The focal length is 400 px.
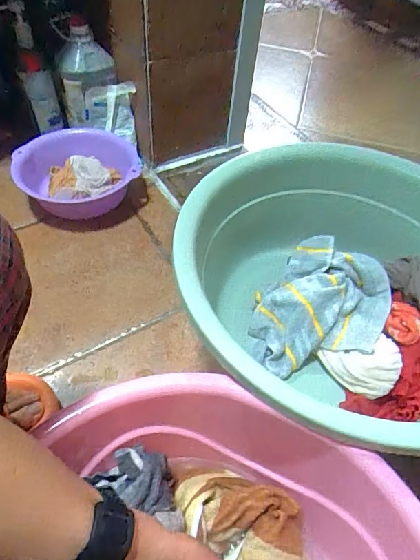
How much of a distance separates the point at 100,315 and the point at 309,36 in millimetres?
1055

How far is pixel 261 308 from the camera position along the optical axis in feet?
2.143

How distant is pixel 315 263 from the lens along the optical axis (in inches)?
25.26

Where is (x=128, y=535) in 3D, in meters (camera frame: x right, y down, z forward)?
(-0.066, 0.206, 0.320)

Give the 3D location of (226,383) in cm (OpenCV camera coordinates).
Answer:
(1.8, 11.0, 42.4)

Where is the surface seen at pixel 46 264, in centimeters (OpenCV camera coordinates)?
(-30.3, -2.9, 73.3)

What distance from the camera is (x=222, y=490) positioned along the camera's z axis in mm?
474

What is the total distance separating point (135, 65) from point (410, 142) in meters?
0.937

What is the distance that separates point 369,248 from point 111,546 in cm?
61.8

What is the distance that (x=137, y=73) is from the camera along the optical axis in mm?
918

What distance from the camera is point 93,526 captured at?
30.9cm

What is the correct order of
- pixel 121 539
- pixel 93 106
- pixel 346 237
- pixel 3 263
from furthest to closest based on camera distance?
pixel 93 106 → pixel 346 237 → pixel 121 539 → pixel 3 263

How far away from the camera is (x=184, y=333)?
665 mm

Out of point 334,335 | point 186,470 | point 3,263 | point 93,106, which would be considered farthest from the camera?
point 93,106

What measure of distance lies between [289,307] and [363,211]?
232 mm

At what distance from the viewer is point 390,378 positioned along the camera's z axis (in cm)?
55.3

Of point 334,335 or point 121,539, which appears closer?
point 121,539

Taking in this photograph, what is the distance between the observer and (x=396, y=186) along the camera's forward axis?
65.5cm

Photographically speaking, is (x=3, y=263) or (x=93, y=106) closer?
(x=3, y=263)

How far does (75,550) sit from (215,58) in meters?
0.788

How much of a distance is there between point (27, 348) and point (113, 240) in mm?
264

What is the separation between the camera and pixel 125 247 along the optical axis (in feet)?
2.548

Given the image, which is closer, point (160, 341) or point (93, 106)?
point (160, 341)
